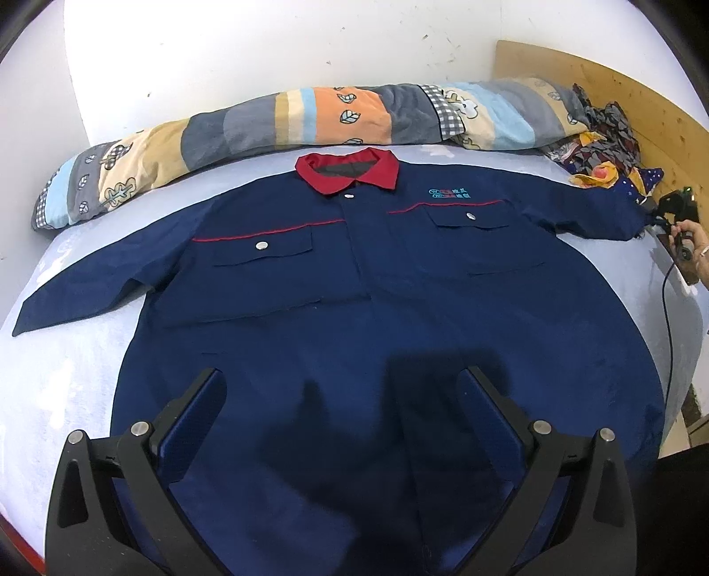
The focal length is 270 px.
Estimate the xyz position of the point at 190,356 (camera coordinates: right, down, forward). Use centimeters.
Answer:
(-12.8, 5.6, 20.3)

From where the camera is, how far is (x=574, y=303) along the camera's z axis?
0.674ft

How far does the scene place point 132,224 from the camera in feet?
1.325

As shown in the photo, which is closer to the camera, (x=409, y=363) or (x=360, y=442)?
(x=360, y=442)

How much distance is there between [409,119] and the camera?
496 millimetres

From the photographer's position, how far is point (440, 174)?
0.409 metres

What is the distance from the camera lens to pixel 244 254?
0.957 feet

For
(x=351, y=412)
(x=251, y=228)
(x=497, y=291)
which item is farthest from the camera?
(x=251, y=228)

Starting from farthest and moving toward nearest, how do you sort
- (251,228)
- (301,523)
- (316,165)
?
(316,165), (251,228), (301,523)

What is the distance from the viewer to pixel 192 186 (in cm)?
47.2

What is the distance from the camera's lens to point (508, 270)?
0.248m

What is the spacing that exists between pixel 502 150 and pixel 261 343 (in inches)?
27.80

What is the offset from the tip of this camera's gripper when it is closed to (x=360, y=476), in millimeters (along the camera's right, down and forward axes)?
(13, 82, 12)

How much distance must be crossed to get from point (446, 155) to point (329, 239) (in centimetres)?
38.8

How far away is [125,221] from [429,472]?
0.634 metres

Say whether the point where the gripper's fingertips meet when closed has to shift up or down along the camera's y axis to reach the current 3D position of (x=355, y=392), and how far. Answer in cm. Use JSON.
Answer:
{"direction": "down", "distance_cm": 3.7}

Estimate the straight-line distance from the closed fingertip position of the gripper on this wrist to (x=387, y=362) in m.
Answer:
0.075

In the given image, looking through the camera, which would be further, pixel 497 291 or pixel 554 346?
pixel 497 291

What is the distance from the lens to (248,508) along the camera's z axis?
0.127 m

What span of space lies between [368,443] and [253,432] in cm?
7.9

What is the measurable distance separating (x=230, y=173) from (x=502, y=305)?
1.724ft

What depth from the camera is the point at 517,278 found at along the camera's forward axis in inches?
9.43

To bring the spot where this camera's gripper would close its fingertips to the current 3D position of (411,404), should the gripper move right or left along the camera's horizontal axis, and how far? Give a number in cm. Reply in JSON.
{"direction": "right", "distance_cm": 5.0}

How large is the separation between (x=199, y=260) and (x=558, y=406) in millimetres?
386

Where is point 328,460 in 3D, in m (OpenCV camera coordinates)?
(-0.008, 0.109, 0.151)

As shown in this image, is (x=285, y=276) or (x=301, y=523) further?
(x=285, y=276)

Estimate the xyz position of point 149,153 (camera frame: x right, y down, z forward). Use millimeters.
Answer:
(-436, -312, 448)
